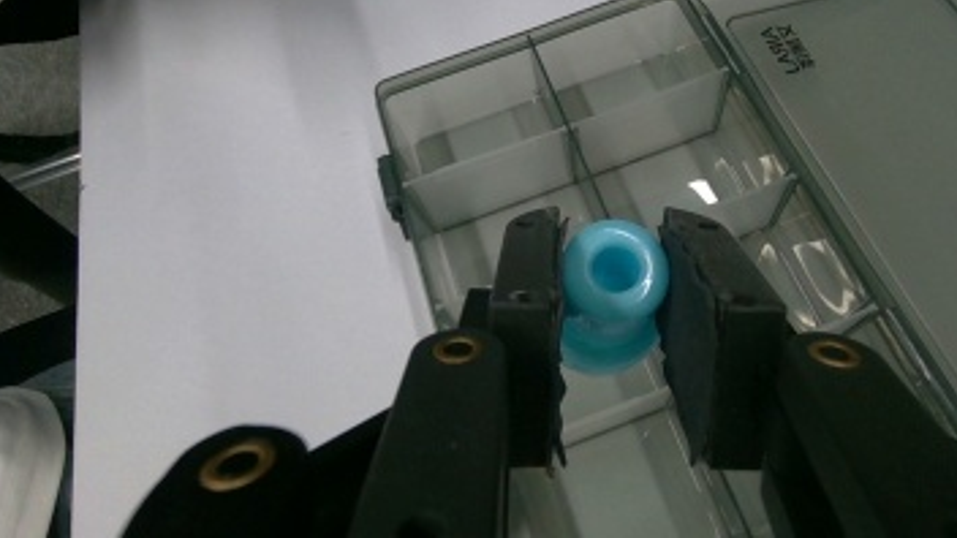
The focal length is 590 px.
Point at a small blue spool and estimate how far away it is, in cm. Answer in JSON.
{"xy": [613, 254], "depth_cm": 9.9}
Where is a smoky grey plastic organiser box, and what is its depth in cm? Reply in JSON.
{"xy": [838, 104], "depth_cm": 24.8}
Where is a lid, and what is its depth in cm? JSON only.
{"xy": [950, 131], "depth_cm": 24.3}
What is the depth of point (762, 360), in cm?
7.3
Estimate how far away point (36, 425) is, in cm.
31.3
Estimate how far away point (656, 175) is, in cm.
24.9
